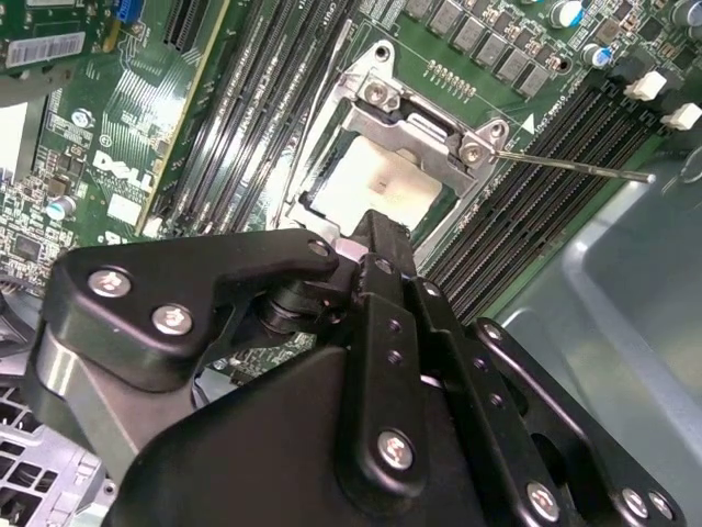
| camera-to-spot at pixel (258, 250) distance (centimetres) | 9.9 |
| measured depth of the cpu at pixel (369, 181) (centimetres) | 18.3 |
| straight-line distance the cpu at pixel (369, 181) to the thin latch rod at pixel (570, 166) (centimetres) | 7.7 |
| camera-to-thin latch rod at pixel (570, 166) distance (centimetres) | 13.7 |
| the spot at pixel (183, 44) camera distance (centimetres) | 15.5 |
| the spot at pixel (201, 17) camera range (centimetres) | 15.7 |
| distance from camera to the spot at pixel (613, 320) (centimetres) | 16.8 |
